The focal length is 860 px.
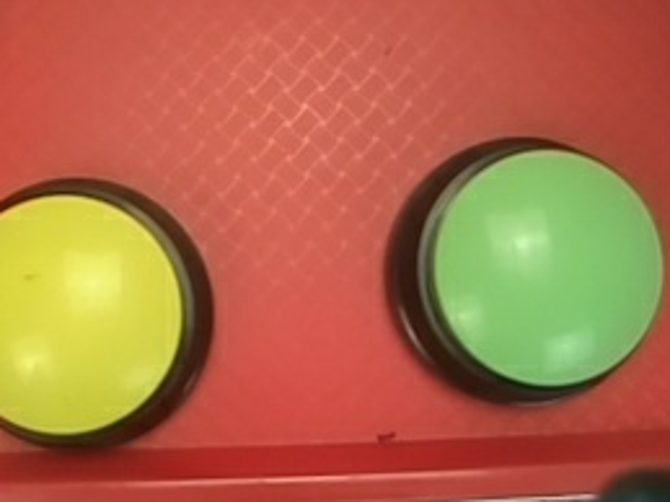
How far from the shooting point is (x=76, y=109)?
27.8cm

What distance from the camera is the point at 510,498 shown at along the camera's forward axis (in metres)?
0.273

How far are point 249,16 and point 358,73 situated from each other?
4.1 cm

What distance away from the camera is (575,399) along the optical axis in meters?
0.289

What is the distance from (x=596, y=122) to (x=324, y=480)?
15.2cm

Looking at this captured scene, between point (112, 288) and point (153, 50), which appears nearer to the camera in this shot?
point (112, 288)

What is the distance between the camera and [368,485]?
26.5 cm

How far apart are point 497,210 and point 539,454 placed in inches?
3.23

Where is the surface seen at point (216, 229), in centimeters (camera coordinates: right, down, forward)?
(-3.9, -0.7, 28.0)

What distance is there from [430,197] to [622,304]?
0.217 ft

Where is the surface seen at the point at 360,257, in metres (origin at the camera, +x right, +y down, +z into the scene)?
(0.009, 0.002, 0.285)

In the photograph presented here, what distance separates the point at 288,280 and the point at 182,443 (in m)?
0.064

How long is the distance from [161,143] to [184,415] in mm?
90

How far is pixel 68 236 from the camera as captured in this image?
0.786 ft

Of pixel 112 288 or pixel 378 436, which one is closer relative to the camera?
pixel 112 288

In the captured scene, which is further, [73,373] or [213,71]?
[213,71]

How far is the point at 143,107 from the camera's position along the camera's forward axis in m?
0.281

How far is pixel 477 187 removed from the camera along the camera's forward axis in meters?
0.261

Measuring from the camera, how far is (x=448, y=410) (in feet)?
0.931

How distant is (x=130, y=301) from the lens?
240 mm

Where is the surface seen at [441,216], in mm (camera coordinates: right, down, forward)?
(32, -11, 263)
